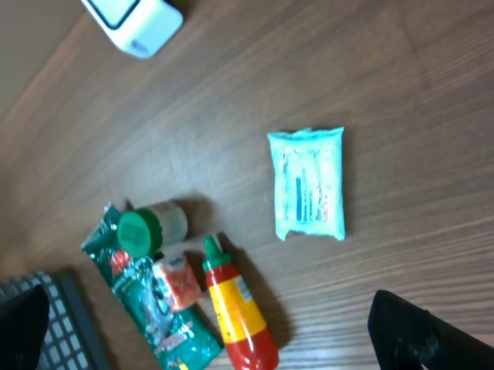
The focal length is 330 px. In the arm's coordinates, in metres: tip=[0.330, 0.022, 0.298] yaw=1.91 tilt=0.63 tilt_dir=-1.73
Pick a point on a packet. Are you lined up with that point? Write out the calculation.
Packet: at (307, 150)
Spot straight below the gripper: (366, 183)
Error right in the image ≈ -0.058 m
Error up in the image ≈ 0.033 m
Image right, in the arm's axes = (cos(yaw), sin(yaw)) = (cos(1.91), sin(1.91)) = (-0.333, 0.943)
Image up, in the arm's axes = (-sin(yaw), cos(yaw)) = (-0.943, -0.333)
Move = error right × image right + error up × image up = -0.058 × (-0.333, 0.943) + 0.033 × (-0.943, -0.333) = (-0.012, -0.066) m
Target = tip + move = (0.330, 0.022) + (-0.012, -0.066) = (0.318, -0.044) m
Length of the move = √((-0.012)² + (-0.066)²) = 0.067 m
Lined up (within 0.02 m)? 0.067 ≥ 0.02, so no
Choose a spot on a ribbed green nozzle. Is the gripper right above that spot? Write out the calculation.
Ribbed green nozzle: at (217, 258)
Spot straight below the gripper: (366, 183)
Error right in the image ≈ -0.166 m
Error up in the image ≈ -0.110 m
Image right, in the arm's axes = (cos(yaw), sin(yaw)) = (cos(1.91), sin(1.91)) = (-0.333, 0.943)
Image up, in the arm's axes = (-sin(yaw), cos(yaw)) = (-0.943, -0.333)
Move = error right × image right + error up × image up = -0.166 × (-0.333, 0.943) + (-0.110) × (-0.943, -0.333) = (0.159, -0.120) m
Target = tip + move = (0.330, 0.022) + (0.159, -0.120) = (0.489, -0.098) m
Length of the move = √(0.159² + (-0.120)²) = 0.199 m
Lined up (within 0.02 m)? 0.199 ≥ 0.02, so no
